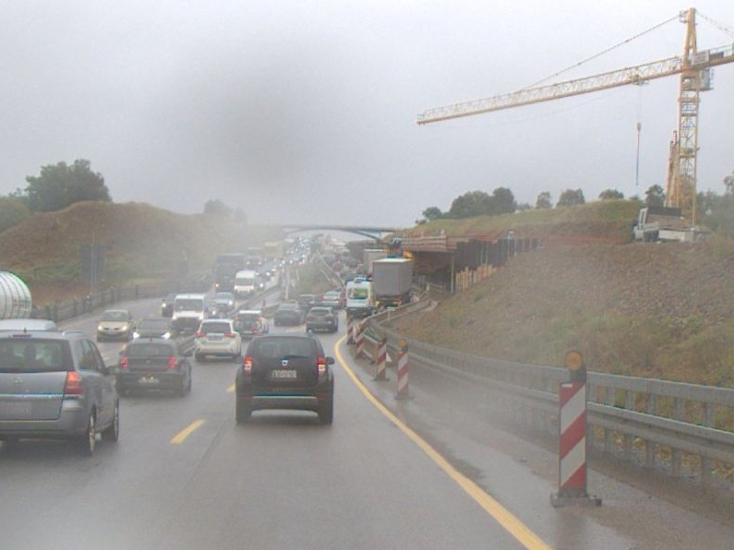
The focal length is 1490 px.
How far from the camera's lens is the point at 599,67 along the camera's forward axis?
48.7 feet

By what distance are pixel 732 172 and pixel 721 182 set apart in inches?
5.7

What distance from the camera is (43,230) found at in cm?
1868

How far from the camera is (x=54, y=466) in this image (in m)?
18.2

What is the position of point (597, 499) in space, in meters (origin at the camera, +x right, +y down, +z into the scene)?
(2.31, 2.15, 14.89)

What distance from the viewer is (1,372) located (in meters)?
18.6

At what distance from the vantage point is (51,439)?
18693 millimetres

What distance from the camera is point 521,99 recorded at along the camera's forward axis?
49.2ft

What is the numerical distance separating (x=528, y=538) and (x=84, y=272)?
8.74 m

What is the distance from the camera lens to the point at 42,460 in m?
18.8

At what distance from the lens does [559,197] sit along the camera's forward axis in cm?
1507

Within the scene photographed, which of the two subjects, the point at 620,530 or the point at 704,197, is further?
the point at 704,197

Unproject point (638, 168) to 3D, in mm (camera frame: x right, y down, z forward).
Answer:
(2717, -1015, 15017)

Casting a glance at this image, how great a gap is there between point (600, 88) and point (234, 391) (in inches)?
506

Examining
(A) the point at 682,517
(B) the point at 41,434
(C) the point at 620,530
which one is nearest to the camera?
(C) the point at 620,530

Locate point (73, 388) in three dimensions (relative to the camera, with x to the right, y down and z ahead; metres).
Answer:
(-3.71, 1.36, 18.77)

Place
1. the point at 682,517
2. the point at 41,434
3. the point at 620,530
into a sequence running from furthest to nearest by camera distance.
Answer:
the point at 41,434
the point at 682,517
the point at 620,530

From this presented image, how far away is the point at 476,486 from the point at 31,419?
19.8ft

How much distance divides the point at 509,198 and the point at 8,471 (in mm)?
7397

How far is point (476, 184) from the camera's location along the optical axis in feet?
49.4

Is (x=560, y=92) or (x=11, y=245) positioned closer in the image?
(x=560, y=92)

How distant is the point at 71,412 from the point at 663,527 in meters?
7.82
